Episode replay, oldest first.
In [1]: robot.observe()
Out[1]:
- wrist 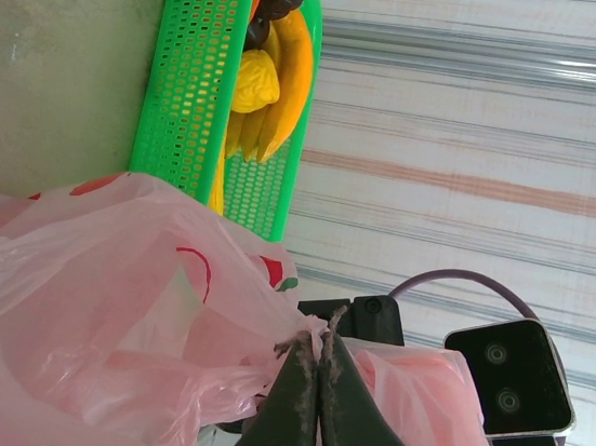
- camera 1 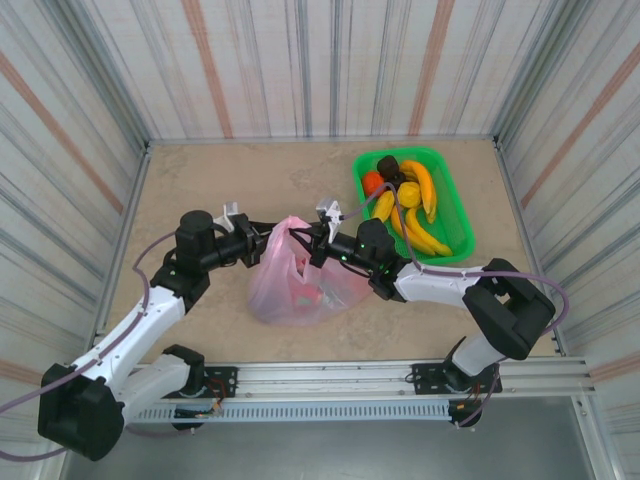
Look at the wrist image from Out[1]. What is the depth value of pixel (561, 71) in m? The depth is 0.753 metres.
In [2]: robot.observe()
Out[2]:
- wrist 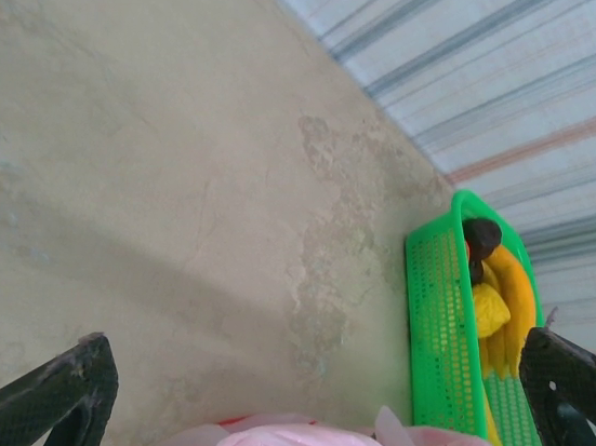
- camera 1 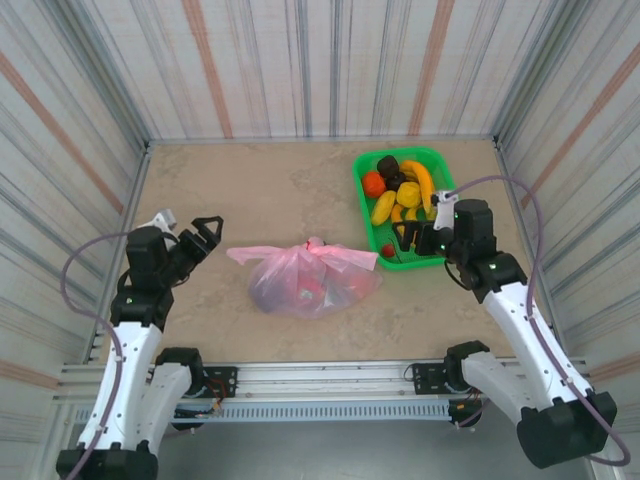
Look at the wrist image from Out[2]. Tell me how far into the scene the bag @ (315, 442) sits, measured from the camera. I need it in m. The camera is 0.179 metres from the bag @ (315, 442).
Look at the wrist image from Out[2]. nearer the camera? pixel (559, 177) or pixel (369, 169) That would be pixel (369, 169).
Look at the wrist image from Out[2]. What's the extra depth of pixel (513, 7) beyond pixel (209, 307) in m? That's about 0.184 metres.
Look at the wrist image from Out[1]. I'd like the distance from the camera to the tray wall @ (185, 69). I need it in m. I'd say 0.355 metres.
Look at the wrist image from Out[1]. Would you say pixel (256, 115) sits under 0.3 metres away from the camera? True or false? false
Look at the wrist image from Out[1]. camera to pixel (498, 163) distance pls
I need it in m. Its depth is about 0.776 metres.
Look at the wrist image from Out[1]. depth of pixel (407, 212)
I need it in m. 0.796 metres or so.
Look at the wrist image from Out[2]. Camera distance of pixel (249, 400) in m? Maybe 0.339 metres.
